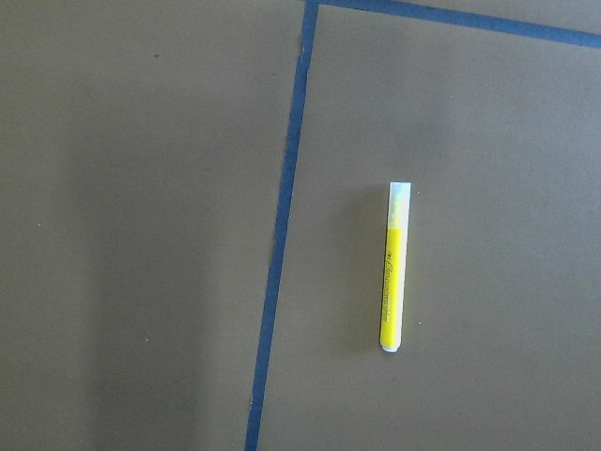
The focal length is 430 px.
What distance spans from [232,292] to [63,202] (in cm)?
14.6

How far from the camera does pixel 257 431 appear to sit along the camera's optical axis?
0.354 meters

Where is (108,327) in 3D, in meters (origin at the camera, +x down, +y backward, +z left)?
(0.081, -0.342, 0.152)

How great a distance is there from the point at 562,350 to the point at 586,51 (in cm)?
23.8

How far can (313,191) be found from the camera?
1.103 ft

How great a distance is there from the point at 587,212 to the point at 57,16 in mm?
432

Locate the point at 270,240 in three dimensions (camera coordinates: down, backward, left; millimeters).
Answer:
(13, -339, 24)

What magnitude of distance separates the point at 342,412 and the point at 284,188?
0.188 m

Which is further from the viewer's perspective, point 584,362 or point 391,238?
point 584,362

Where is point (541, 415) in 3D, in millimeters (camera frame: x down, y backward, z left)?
(160, -360, -200)

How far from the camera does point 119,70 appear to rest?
323 millimetres

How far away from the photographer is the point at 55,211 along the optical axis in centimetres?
33.2

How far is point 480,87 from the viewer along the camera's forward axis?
13.08 inches

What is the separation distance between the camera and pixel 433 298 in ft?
1.140

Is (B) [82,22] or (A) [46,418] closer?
(B) [82,22]

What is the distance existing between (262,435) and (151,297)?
0.144 m

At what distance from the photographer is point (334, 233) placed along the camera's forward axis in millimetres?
340

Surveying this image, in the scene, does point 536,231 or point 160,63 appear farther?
point 536,231

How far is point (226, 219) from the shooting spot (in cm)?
33.6

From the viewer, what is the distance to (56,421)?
0.348 meters

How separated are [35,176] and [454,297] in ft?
1.112
